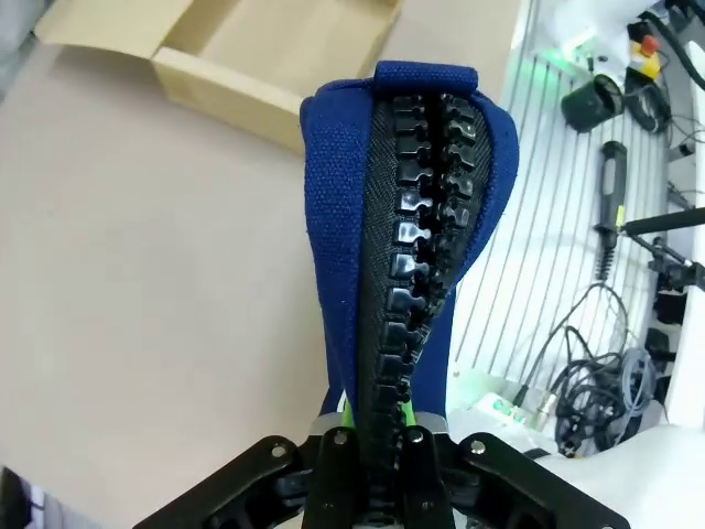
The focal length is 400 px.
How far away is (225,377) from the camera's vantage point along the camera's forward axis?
37.6cm

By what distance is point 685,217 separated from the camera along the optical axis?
1.298ft

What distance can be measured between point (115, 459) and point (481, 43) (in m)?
0.671

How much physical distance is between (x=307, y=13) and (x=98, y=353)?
454 millimetres

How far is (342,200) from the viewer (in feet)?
0.296

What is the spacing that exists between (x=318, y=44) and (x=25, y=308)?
1.484 ft

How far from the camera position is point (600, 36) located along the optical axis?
1.819 ft

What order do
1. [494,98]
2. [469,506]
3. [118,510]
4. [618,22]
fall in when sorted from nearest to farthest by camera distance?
1. [469,506]
2. [118,510]
3. [494,98]
4. [618,22]

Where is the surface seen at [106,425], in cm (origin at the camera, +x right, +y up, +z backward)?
(-26.5, -16.6, -35.0)

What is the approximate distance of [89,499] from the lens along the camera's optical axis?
33.7 cm

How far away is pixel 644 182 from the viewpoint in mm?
657

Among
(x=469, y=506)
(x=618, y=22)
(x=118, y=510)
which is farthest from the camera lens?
(x=618, y=22)

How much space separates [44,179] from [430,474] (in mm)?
479

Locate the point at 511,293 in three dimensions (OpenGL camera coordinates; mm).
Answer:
(239, -34, -572)

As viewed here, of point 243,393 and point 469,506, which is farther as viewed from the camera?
point 243,393

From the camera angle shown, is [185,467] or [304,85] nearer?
[185,467]

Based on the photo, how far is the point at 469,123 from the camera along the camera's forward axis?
9.4 centimetres

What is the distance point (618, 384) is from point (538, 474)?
647 mm

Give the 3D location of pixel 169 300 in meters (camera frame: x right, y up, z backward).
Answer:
(-0.184, -0.029, -0.370)

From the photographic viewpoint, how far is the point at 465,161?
0.296 ft

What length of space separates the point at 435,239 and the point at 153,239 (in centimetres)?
35.8

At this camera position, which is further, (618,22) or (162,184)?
(618,22)

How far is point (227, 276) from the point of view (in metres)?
0.382
